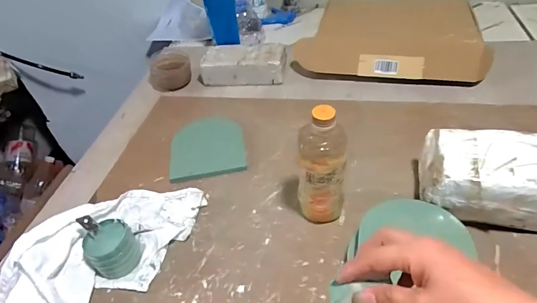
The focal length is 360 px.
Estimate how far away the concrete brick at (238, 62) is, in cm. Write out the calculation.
Edge pixels: (200, 65), (286, 63)
True size ~ 21.9 cm
Size in the image = sqrt((286 - 200)**2 + (65 - 63)**2) = 86 px
Distance from the camera = focal length * true size / size in the image = 360 * 21.9 / 86 = 91.7 cm
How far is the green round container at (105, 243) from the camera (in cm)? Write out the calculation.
Edge pixels: (82, 248), (142, 248)
True size ~ 8.9 cm
Size in the image = 142 - 82 = 60 px
Distance from the camera = focal length * true size / size in the image = 360 * 8.9 / 60 = 53.4 cm
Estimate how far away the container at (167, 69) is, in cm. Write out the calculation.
Edge pixels: (149, 72), (191, 72)
True size ~ 10.9 cm
Size in the image = 191 - 149 = 42 px
Distance from the camera = focal length * true size / size in the image = 360 * 10.9 / 42 = 93.4 cm
